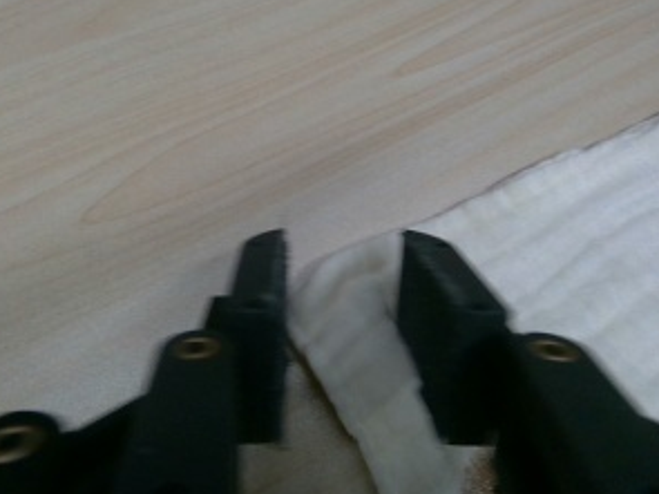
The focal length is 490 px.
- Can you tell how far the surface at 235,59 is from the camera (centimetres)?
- 14.8cm
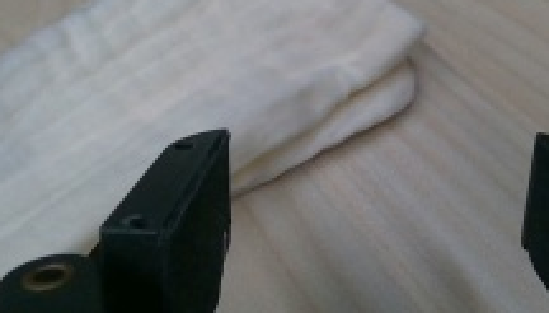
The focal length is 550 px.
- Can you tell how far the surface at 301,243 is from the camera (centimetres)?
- 13.6cm
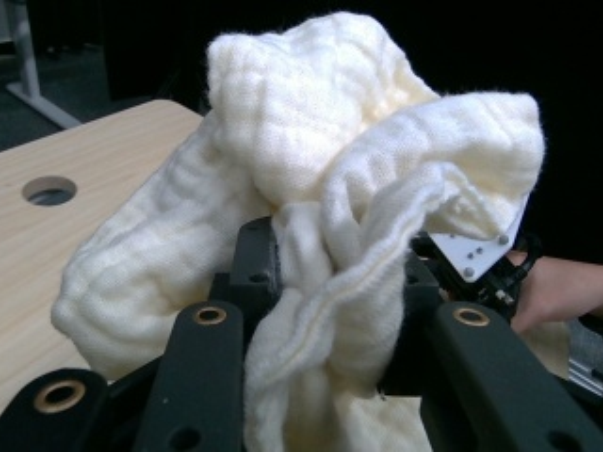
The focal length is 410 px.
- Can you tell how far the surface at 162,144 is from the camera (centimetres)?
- 50.9cm
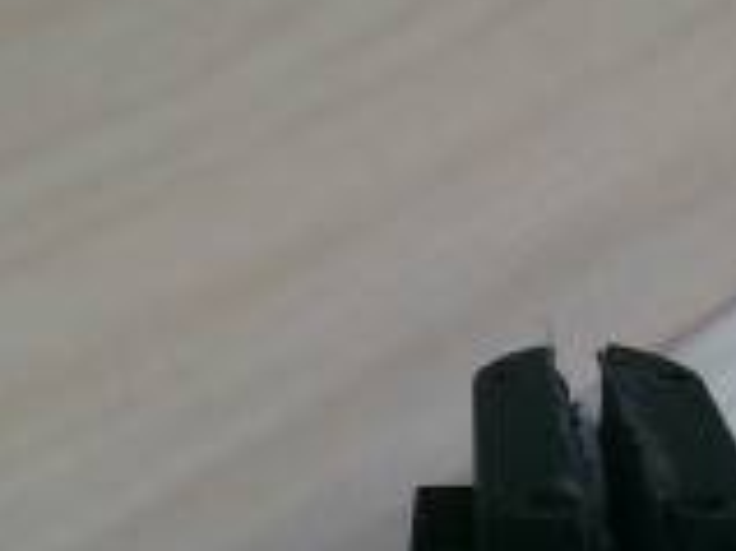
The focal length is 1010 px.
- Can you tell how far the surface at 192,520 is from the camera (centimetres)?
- 15.4cm
